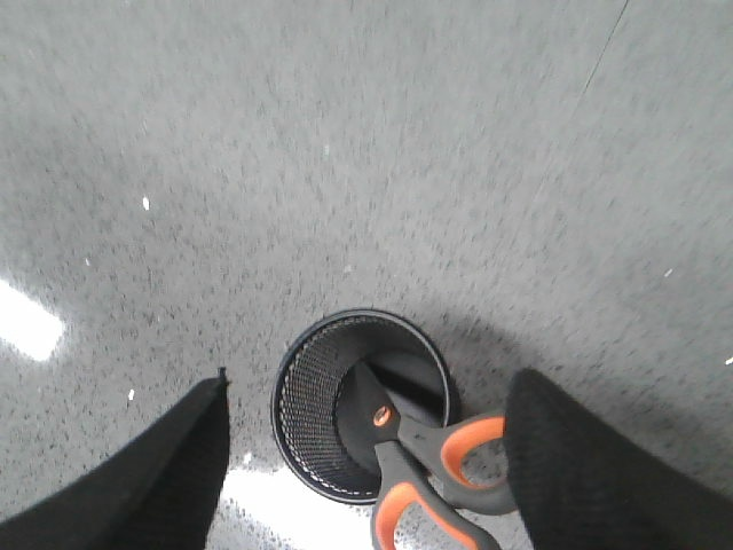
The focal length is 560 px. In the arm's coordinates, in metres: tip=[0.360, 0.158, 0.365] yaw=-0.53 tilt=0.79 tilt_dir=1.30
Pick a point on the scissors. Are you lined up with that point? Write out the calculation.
Scissors: at (408, 446)
Spot straight below the gripper: (449, 452)
Offset right in the picture ≈ -0.018 m
Offset up in the picture ≈ 0.003 m
Picture right, in the arm's axes = (cos(yaw), sin(yaw)) = (cos(-0.53), sin(-0.53)) = (0.863, -0.506)
Picture up, in the arm's axes = (-sin(yaw), cos(yaw)) = (0.506, 0.863)
Move = offset right · picture right + offset up · picture up = -0.018 · (0.863, -0.506) + 0.003 · (0.506, 0.863) = (-0.014, 0.012) m
New position = tip + move = (0.360, 0.158) + (-0.014, 0.012) = (0.346, 0.170) m
Distance to move = √((-0.014)² + 0.012²) = 0.018 m
Lined up (within 0.02 m)? 0.018 < 0.02, so yes
